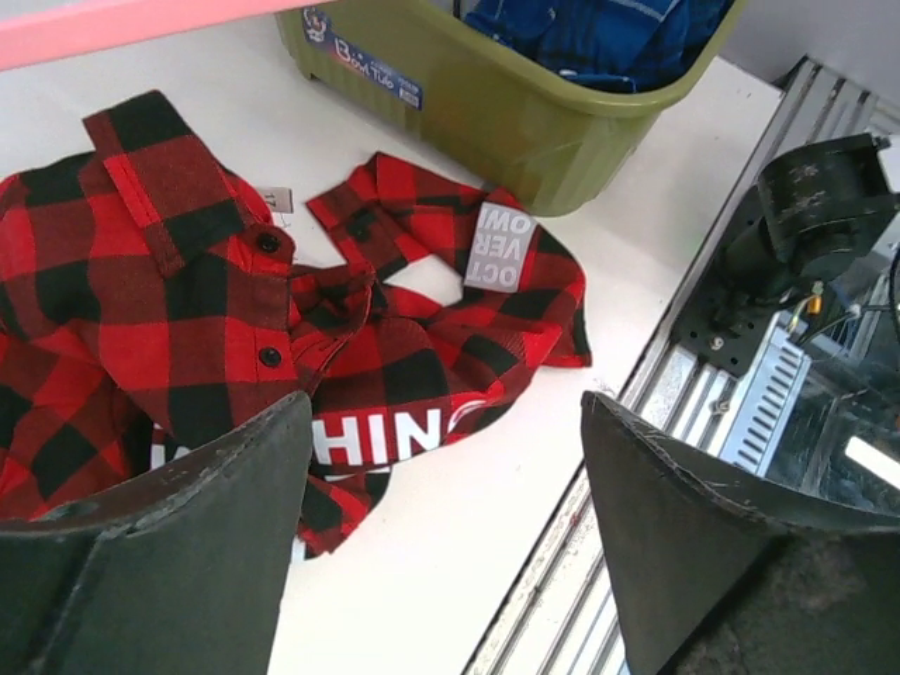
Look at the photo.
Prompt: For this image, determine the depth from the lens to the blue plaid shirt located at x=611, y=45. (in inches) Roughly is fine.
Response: about 15 inches

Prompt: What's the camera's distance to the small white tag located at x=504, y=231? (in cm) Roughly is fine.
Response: about 45 centimeters

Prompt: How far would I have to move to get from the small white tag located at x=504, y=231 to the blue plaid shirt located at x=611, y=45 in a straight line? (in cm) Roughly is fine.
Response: about 15 centimeters

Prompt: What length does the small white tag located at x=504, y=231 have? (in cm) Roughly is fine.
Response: about 7 centimeters

